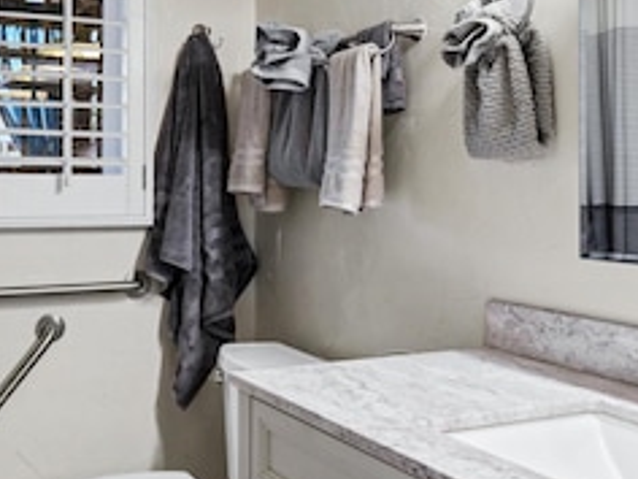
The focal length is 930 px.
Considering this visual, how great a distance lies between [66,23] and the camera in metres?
2.37

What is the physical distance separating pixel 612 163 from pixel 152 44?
1389 millimetres

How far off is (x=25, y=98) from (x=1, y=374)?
2.40 ft

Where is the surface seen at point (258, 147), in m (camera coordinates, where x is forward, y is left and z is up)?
(2.43, 0.17, 0.25)

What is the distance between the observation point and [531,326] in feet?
5.74

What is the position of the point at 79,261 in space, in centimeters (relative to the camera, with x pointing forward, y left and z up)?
(249, 66, -6)

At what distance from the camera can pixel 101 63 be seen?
8.03 feet

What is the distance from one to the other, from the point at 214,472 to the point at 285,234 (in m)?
0.74

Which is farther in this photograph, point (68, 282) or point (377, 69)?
point (68, 282)

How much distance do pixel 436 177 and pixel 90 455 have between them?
49.6 inches

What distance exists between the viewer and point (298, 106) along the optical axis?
7.41 ft

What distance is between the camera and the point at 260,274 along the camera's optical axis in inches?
109

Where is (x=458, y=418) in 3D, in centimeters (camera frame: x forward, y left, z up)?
(132, -19, -24)

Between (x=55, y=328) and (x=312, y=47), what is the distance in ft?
3.31

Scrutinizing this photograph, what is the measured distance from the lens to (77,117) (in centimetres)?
243

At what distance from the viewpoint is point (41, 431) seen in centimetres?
247

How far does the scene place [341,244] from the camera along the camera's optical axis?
2.37 meters

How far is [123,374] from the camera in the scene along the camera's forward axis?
8.45 feet

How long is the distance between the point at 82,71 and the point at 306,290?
0.84 meters
